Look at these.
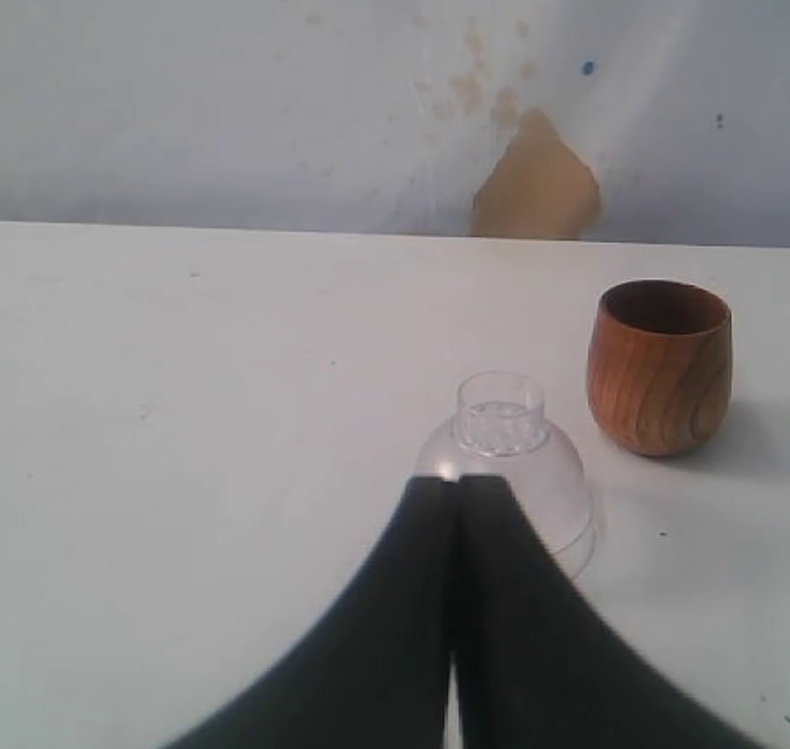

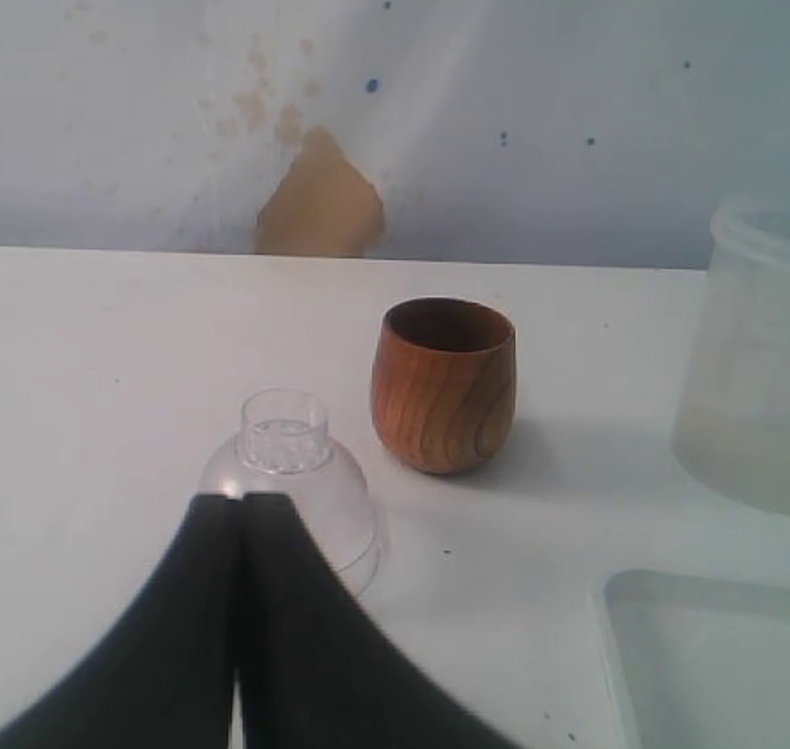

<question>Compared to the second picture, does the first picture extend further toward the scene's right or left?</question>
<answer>left</answer>
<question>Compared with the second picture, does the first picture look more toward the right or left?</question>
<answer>left</answer>
